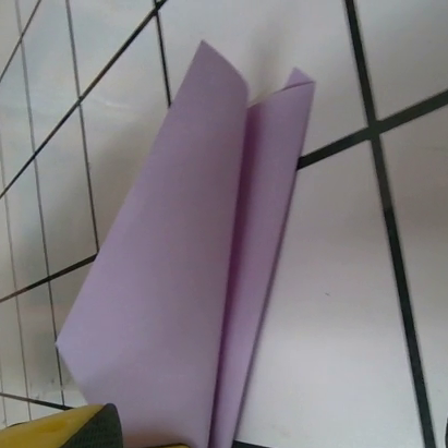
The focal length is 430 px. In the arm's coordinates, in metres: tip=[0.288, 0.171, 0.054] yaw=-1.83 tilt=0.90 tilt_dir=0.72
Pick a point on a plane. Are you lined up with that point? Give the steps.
Plane: at (188, 273)
Spot straight below the gripper: (393, 383)
Gap right in the image: about -0.066 m
Gap up in the image: about 0.032 m
Image right, in the arm's axes = (cos(yaw), sin(yaw)) = (cos(-1.83), sin(-1.83)) = (-0.256, -0.967)
Image up, in the arm's axes = (-sin(yaw), cos(yaw)) = (0.967, -0.256)
Move = gap right * image right + gap up * image up = -0.066 * (-0.256, -0.967) + 0.032 * (0.967, -0.256) = (0.048, 0.056) m
New position = tip + move = (0.288, 0.171) + (0.048, 0.056) = (0.336, 0.227) m
Length of the move = sqrt(0.048^2 + 0.056^2) = 0.074 m
Lined up (within 0.02 m)? 0.074 >= 0.02, so no
